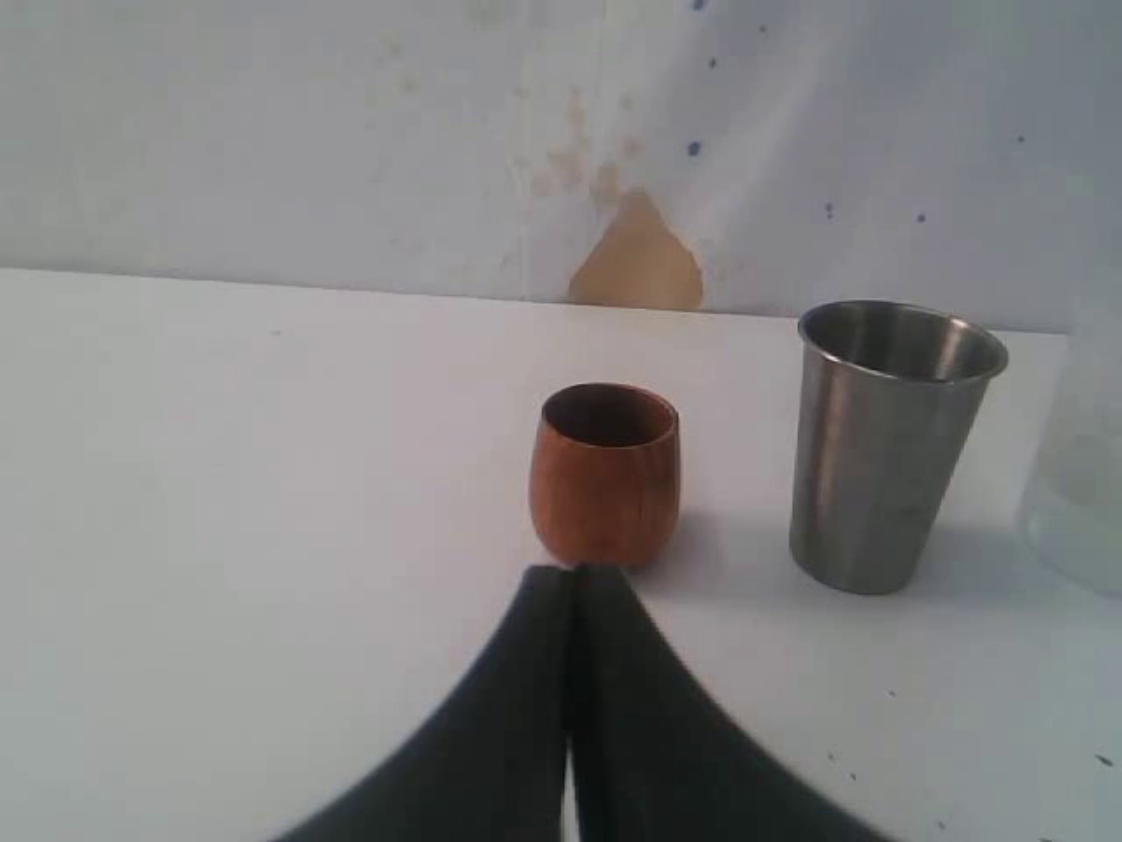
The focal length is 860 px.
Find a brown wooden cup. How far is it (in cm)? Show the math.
Position in the image: (603, 474)
Edges: (532, 472), (679, 477)
Apparent span = sqrt((679 - 532)^2 + (477 - 472)^2) = 147 px
Physical span: about 6.8 cm
Depth = focal length * physical span / apparent span = 860 * 6.8 / 147 = 39.8 cm
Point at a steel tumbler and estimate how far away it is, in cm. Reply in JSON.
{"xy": [891, 442], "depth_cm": 35.3}
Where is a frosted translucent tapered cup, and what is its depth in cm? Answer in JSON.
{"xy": [1080, 474], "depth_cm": 40.5}
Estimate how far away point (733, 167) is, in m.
0.658
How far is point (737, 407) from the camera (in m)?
0.573
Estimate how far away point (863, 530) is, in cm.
38.1
